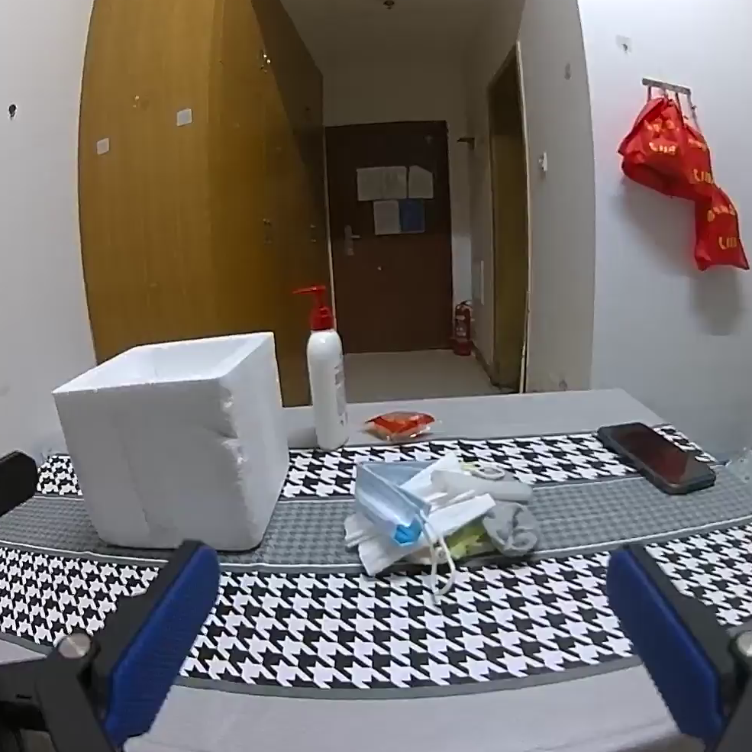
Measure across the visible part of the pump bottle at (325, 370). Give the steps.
True size: about 20.1 cm
Opposite edges: (313, 285), (337, 448)
Size in pixels = sqrt((337 - 313)^2 + (448 - 285)^2) = 165 px
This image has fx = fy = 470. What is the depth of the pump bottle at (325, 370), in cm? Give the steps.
Depth = focal length * true size / size in pixels = 470 * 20.1 / 165 = 57.3 cm
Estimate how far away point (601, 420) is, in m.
0.624
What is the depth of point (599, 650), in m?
0.263
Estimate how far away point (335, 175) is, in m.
3.601
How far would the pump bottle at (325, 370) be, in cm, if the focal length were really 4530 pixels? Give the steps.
Depth = focal length * true size / size in pixels = 4530 * 20.1 / 165 = 551.8 cm
